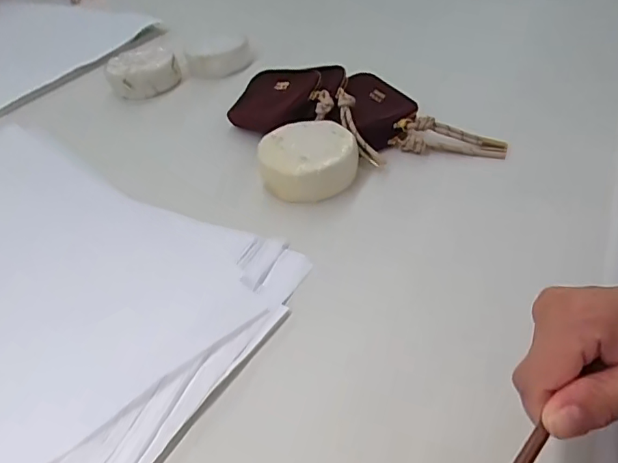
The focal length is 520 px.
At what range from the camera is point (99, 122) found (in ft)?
2.298

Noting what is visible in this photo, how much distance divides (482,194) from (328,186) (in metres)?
0.191

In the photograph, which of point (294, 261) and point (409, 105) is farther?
point (409, 105)

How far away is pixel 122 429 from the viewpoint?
0.319 meters

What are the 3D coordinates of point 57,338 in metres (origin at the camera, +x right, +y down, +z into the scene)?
(-0.269, 0.114, 0.552)

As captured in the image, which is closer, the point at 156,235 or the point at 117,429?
the point at 117,429

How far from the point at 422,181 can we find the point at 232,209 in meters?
0.213

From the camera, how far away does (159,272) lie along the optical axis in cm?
52.8

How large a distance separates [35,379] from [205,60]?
17.93 inches

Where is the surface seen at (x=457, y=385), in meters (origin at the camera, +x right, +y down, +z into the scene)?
(0.179, 0.185, 0.622)

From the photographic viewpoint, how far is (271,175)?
492 millimetres

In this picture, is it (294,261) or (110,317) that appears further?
(110,317)

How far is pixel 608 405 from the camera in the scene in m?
0.225

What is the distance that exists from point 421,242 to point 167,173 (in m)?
0.325

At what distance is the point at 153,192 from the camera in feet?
2.162

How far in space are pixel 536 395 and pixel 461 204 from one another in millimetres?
354

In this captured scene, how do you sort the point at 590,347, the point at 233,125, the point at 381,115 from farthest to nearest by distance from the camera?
the point at 233,125 > the point at 381,115 > the point at 590,347

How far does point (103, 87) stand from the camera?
2.322ft

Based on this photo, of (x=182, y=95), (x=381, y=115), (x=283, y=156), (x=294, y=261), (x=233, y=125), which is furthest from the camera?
(x=182, y=95)

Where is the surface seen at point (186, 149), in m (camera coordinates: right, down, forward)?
(-0.154, -0.102, 0.647)

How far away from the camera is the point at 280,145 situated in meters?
0.507

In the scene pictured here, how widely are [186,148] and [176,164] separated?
0.026 m

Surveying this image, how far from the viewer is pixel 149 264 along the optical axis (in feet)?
1.743
